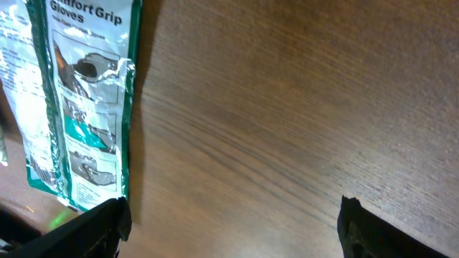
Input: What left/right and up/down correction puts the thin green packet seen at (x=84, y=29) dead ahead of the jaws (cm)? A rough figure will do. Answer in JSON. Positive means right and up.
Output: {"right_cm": -9, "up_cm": 7}
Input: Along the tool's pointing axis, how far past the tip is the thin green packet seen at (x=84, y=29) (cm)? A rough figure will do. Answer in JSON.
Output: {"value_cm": 9}
